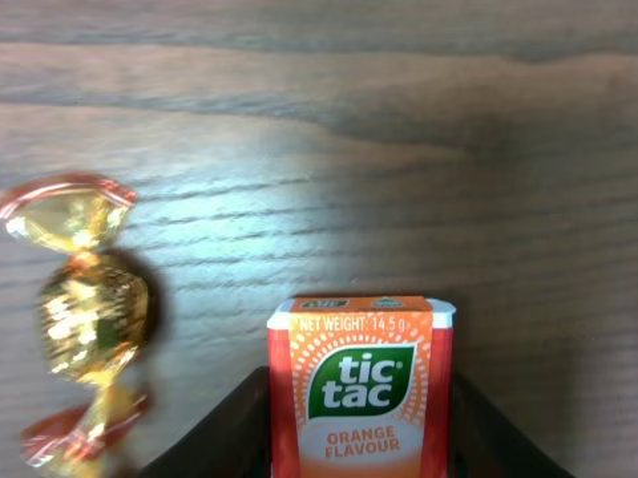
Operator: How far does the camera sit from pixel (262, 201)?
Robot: Around 105mm.
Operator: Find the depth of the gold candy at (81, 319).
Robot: Around 95mm.
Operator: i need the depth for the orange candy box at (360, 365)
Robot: Around 82mm.
